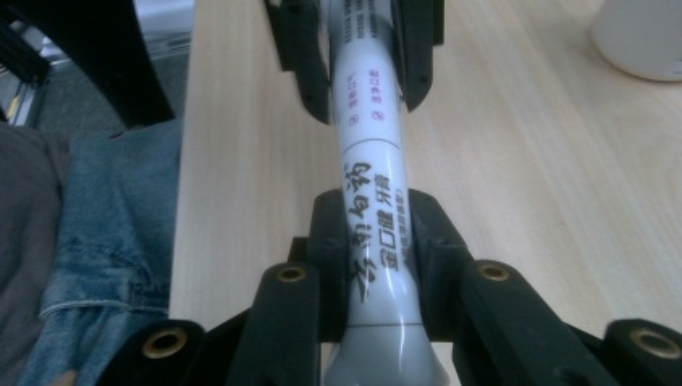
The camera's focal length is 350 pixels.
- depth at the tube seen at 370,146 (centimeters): 9
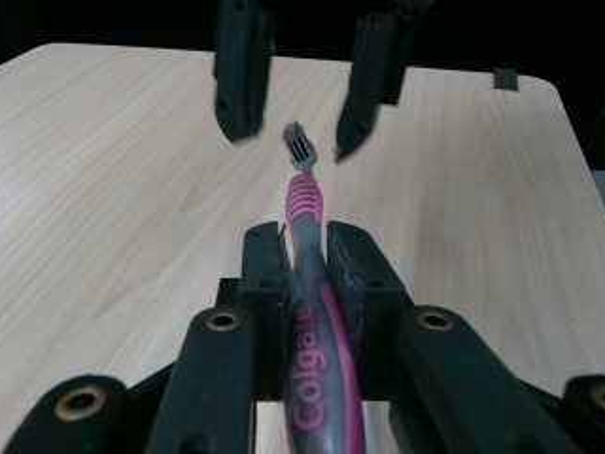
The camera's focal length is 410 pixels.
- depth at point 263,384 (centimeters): 8
